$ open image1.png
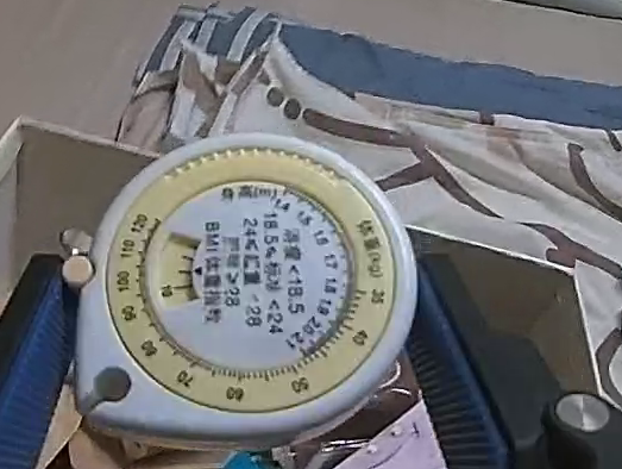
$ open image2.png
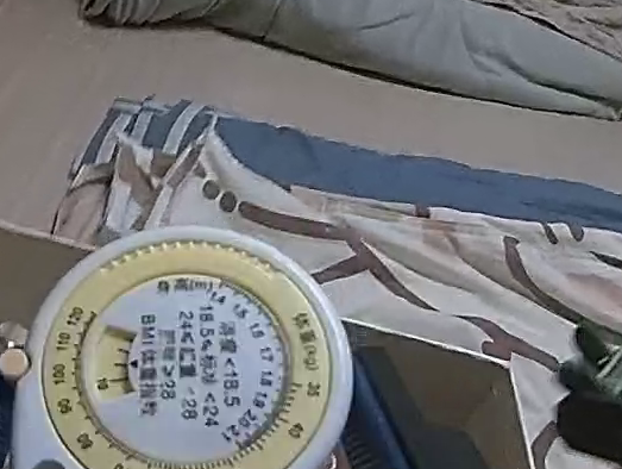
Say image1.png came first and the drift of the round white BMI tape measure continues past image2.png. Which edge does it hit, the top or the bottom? the bottom
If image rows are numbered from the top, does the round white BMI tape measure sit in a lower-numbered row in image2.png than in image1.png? no
